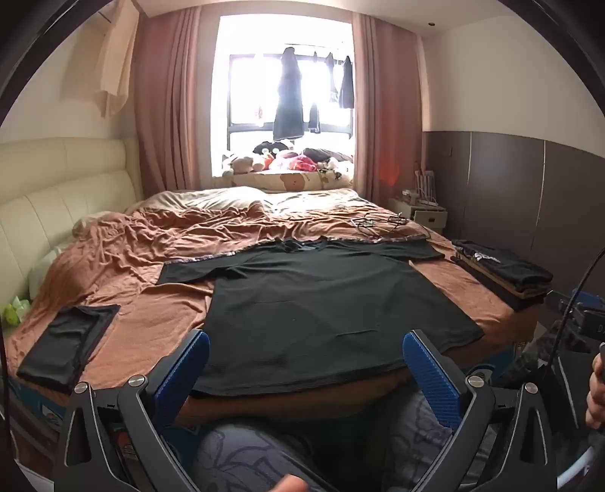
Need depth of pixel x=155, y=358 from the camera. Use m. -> About 0.334 metres
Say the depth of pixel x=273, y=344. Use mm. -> About 396 millimetres
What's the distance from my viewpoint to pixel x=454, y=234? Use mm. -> About 1721 millimetres
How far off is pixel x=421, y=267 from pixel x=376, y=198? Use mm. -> About 1414 millimetres
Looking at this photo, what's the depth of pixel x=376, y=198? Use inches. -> About 76.6 inches
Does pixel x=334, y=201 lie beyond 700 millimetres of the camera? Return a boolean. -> True
